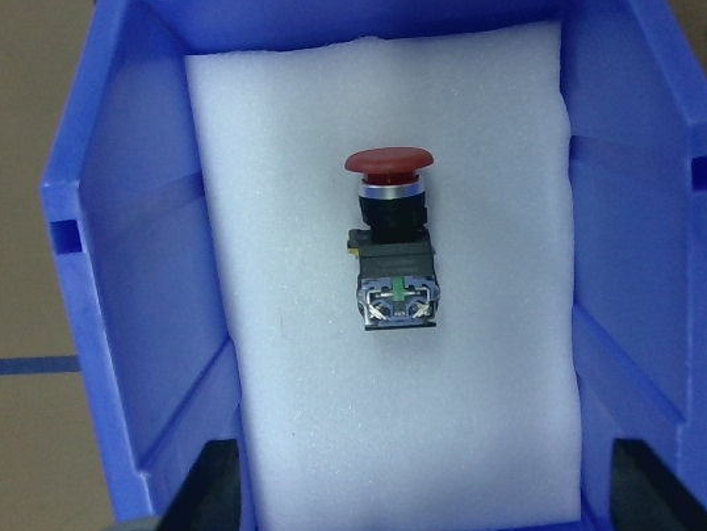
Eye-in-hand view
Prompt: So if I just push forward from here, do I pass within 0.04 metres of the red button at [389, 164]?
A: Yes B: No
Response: B: No

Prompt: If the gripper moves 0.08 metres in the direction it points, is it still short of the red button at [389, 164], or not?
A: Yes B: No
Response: A: Yes

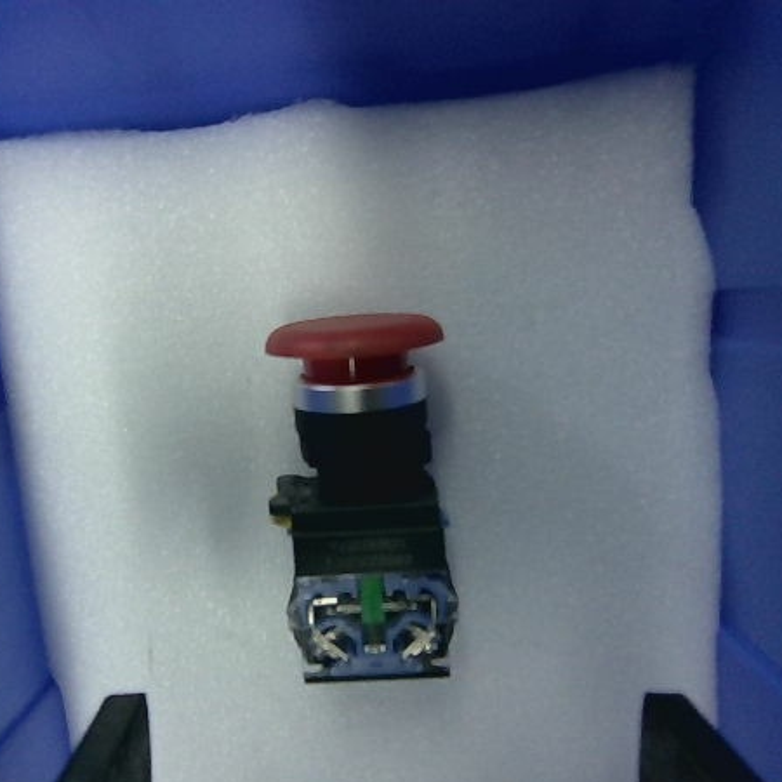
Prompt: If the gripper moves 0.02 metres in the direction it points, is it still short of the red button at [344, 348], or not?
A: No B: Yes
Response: A: No

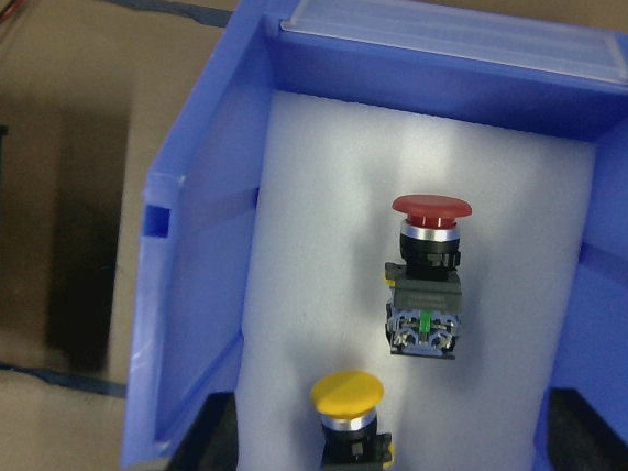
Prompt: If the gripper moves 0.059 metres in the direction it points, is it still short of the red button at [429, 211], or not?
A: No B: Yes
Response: B: Yes

